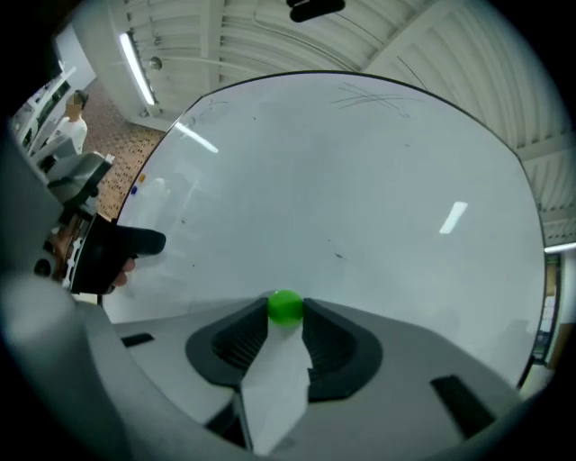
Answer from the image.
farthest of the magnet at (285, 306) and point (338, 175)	point (338, 175)
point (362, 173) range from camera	13 centimetres
